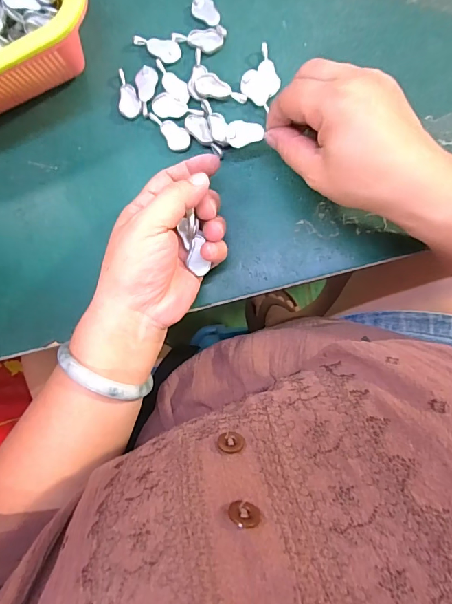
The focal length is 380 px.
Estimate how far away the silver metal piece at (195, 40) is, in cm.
31.2
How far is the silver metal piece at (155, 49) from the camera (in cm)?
31.6
